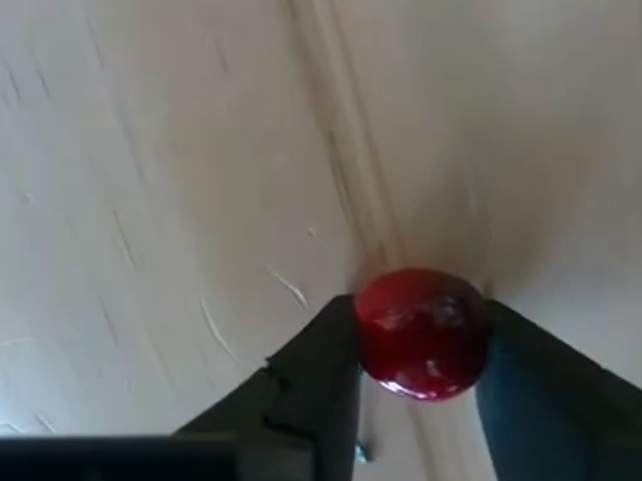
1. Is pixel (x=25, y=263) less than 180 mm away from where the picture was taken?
yes
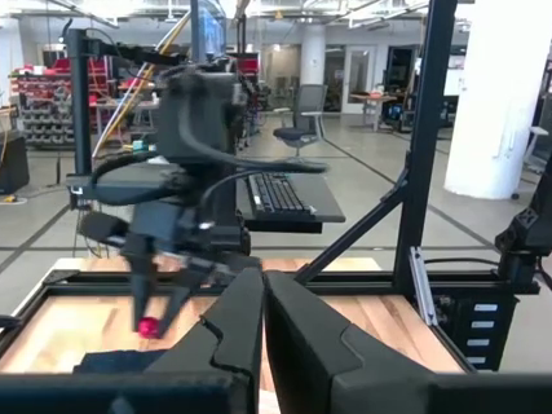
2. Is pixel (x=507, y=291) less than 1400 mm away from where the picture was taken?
yes
